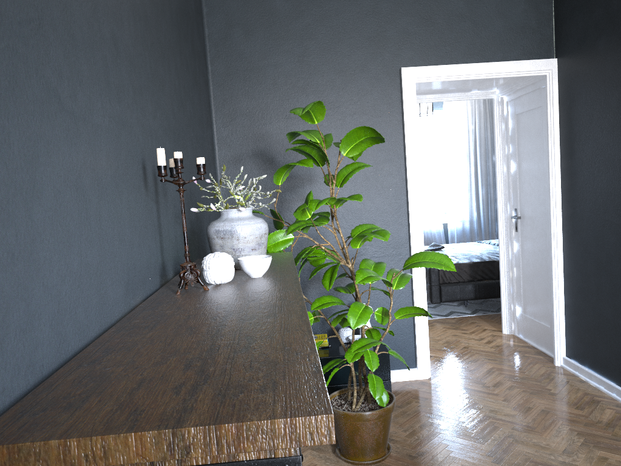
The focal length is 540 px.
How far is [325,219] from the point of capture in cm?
293

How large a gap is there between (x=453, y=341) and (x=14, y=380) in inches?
177

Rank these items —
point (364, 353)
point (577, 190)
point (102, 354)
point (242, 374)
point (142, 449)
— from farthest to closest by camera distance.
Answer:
point (577, 190) → point (364, 353) → point (102, 354) → point (242, 374) → point (142, 449)

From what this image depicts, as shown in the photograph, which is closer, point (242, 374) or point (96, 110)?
point (242, 374)

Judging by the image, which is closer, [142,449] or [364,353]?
[142,449]

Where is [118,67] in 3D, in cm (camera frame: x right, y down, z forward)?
(-54, -50, 153)

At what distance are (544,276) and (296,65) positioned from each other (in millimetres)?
2586

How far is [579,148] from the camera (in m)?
3.67

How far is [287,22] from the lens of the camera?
3766mm

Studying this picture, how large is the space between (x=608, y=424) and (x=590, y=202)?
141 centimetres

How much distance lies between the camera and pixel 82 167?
1.18 m

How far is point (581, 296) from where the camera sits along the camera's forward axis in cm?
379

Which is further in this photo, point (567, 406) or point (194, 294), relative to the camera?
point (567, 406)

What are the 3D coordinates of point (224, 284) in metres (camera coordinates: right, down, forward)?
(-0.28, 0.14, 1.73)

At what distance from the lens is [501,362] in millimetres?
4257

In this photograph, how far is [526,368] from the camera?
161 inches

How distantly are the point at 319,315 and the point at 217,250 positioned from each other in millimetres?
1338

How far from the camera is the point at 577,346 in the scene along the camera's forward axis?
12.8ft

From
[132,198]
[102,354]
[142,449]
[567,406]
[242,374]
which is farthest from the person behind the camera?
[567,406]

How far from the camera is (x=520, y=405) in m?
3.43

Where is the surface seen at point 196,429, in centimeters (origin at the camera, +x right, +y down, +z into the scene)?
(-14, 23, 66)

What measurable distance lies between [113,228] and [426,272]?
4851 millimetres

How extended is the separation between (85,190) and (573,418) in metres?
3.10
